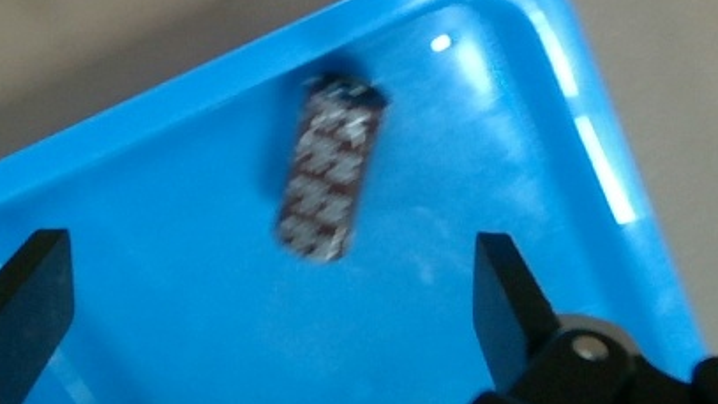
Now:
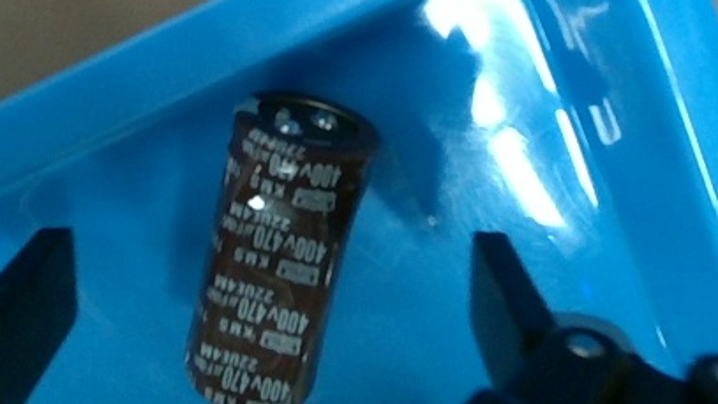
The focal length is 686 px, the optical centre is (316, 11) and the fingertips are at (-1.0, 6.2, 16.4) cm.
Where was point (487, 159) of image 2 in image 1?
[460, 116]
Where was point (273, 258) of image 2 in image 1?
[325, 167]
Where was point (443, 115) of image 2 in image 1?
[431, 86]
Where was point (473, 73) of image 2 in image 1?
[449, 62]
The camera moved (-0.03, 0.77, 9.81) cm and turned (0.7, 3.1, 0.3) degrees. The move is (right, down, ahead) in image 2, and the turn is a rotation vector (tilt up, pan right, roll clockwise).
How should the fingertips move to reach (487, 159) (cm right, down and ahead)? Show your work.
Same point in image 1: (460, 116)
Lens distortion: small
Corrected for the turn = (460, 116) rotated by (-0.7, -3.1, -0.3) degrees = (422, 123)
Shift in x = 422 - 487 = -65 px
Pixels from centre = 422 - 316 = 106 px
Depth = (focal length * move right - pixels from centre * move ahead) / shift = (686 * (-0.03) - 106 * 9.81) / (-65) = (-20.58 - 1039.86) / (-65) = -1060.44 / (-65) = 16.3 cm
Right of the camera = (x - centre x) * depth / focal length = (487 - 316) * 16.3 / 686 = 4.1 cm
Down from the camera = (y - centre y) * depth / focal length = (159 - 11) * 16.3 / 686 = 3.5 cm
Offset = (right, down, depth) - fingertips = (4.1, 3.5, 16.3) - (-1.0, 6.2, 16.4) = (5.1, -2.7, -0.1) cm
Between the fingers? no
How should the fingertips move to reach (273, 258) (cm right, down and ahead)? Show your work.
Same point in image 1: (325, 167)
Lens distortion: small
Corrected for the turn = (325, 167) rotated by (-0.7, -3.1, -0.3) degrees = (289, 176)
Shift in y = 176 - 258 = -82 px
Pixels from centre = 176 - 11 = 165 px
Depth = (focal length * move down - pixels from centre * move ahead) / shift = (686 * 0.77 - 165 * 9.81) / (-82) = (528.22 - 1618.65) / (-82) = -1090.43 / (-82) = 13.3 cm
Right of the camera = (x - centre x) * depth / focal length = (273 - 316) * 13.3 / 686 = -0.8 cm
Down from the camera = (y - centre y) * depth / focal length = (258 - 11) * 13.3 / 686 = 4.8 cm
Offset = (right, down, depth) - fingertips = (-0.8, 4.8, 13.3) - (-1.0, 6.2, 16.4) = (0.2, -1.4, -3.1) cm
Between the fingers? maybe
